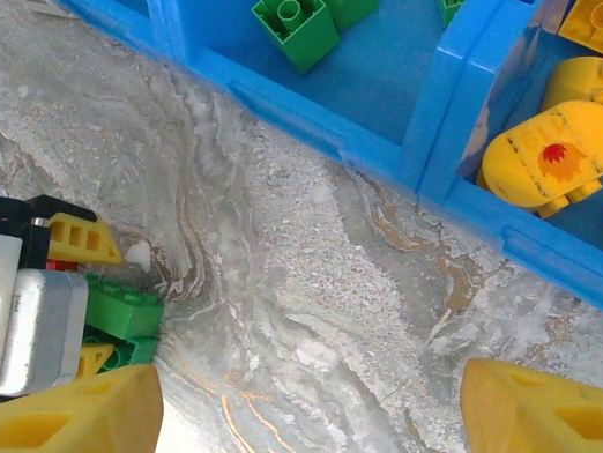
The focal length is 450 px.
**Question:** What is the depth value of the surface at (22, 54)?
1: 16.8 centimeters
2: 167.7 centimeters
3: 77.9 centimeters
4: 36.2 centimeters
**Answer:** 4: 36.2 centimeters

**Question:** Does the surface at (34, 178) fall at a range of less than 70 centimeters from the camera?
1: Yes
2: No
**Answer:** 1: Yes

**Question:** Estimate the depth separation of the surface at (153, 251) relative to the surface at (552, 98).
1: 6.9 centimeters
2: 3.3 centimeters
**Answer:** 1: 6.9 centimeters

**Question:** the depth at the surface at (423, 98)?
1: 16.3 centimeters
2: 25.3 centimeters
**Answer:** 1: 16.3 centimeters

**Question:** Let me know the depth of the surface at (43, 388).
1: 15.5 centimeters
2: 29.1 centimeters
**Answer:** 1: 15.5 centimeters

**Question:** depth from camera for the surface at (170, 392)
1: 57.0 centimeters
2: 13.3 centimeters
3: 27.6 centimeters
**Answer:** 3: 27.6 centimeters

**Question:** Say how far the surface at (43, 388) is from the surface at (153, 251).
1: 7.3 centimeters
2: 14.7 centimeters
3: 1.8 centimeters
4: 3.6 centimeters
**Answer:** 2: 14.7 centimeters

